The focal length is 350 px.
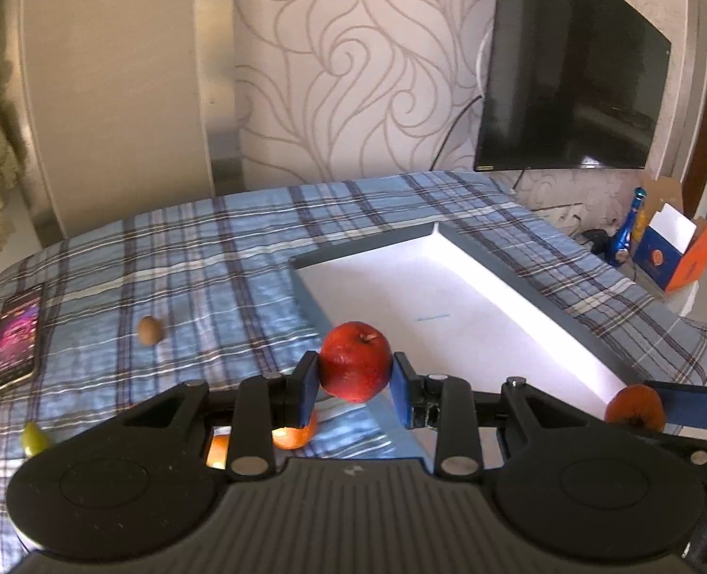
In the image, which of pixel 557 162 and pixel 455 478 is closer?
pixel 455 478

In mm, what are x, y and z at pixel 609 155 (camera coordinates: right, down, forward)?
(784, -399, 824)

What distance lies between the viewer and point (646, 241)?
3.366 feet

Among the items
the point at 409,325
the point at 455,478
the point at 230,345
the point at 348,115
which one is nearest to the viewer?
the point at 455,478

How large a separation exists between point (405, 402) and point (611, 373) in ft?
0.718

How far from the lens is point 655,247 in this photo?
38.63 inches

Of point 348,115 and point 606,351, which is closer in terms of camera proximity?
point 606,351

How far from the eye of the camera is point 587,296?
343mm

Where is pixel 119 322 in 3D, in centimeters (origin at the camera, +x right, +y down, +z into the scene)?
(-23.1, 3.6, 29.5)

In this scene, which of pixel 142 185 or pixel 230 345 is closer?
pixel 230 345

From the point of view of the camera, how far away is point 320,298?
0.324 meters

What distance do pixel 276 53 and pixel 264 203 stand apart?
263 millimetres

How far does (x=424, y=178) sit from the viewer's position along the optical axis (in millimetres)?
550

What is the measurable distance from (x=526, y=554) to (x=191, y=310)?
330mm

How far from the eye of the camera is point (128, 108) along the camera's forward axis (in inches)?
15.40

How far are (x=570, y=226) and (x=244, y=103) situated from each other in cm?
108.8

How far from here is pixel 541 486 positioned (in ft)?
0.166

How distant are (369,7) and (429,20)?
12.5 centimetres

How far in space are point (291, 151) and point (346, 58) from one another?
193 millimetres

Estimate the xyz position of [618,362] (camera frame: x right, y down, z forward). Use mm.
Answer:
(205, 60, 214)

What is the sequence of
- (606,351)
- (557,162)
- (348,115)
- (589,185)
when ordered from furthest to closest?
(589,185), (557,162), (348,115), (606,351)

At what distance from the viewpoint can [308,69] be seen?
1.670ft

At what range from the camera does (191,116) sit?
0.442 meters
